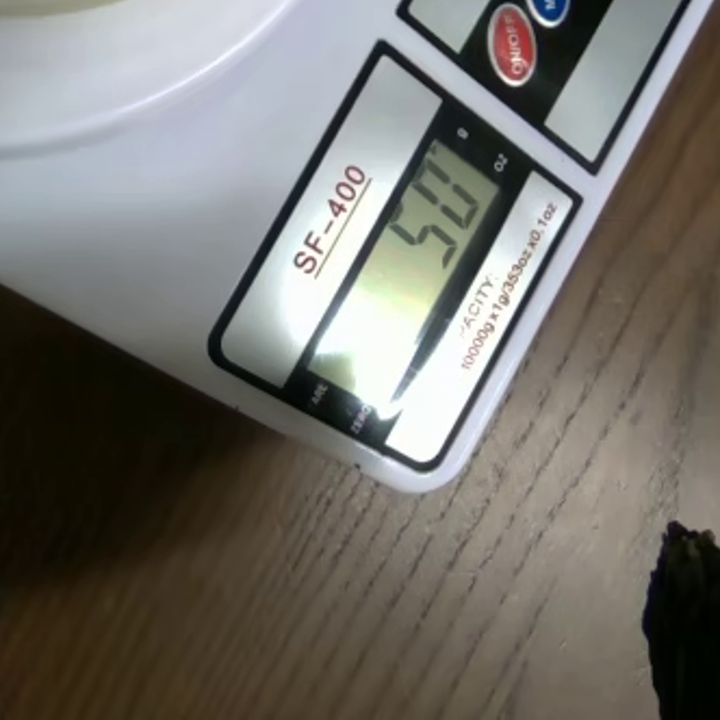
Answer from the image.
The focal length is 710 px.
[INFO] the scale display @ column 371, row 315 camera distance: 139 millimeters
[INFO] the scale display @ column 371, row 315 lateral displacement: 10 millimeters right
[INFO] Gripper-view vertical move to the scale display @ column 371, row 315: up
